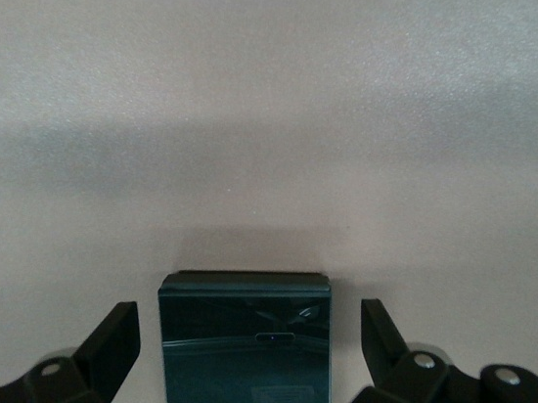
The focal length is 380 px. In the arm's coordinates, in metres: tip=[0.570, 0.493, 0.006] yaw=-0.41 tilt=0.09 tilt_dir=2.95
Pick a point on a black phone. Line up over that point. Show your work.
Black phone: at (245, 334)
Where the gripper would land: (250, 307)
Error right in the image ≈ 0.000 m
Error up in the image ≈ -0.004 m
Image right, in the arm's axes = (cos(yaw), sin(yaw)) = (cos(-0.41), sin(-0.41)) = (0.917, -0.399)
Image up, in the arm's axes = (-sin(yaw), cos(yaw)) = (0.399, 0.917)
Move = error right · image right + error up · image up = 0.000 · (0.917, -0.399) + (-0.004) · (0.399, 0.917) = (-0.002, -0.004) m
Goal = tip + move = (0.570, 0.493) + (-0.002, -0.004) = (0.568, 0.489) m
Distance to move = √((-0.002)² + (-0.004)²) = 0.004 m
Lined up to begin with (within 0.02 m)? 0.004 < 0.02, so yes
